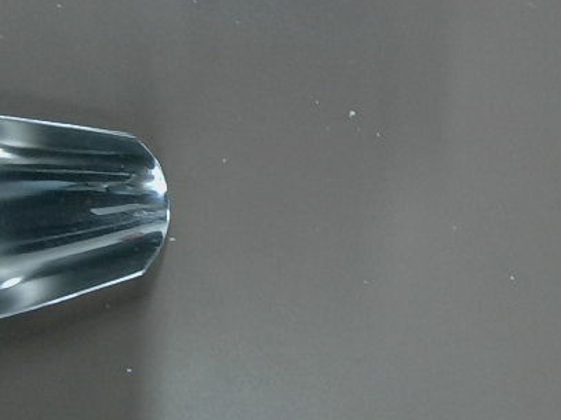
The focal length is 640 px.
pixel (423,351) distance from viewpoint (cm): 34.3
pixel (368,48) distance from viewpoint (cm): 33.2
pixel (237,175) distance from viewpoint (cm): 33.1
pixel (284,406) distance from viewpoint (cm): 34.0
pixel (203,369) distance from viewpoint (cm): 33.6
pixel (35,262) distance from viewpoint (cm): 30.6
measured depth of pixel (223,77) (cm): 32.8
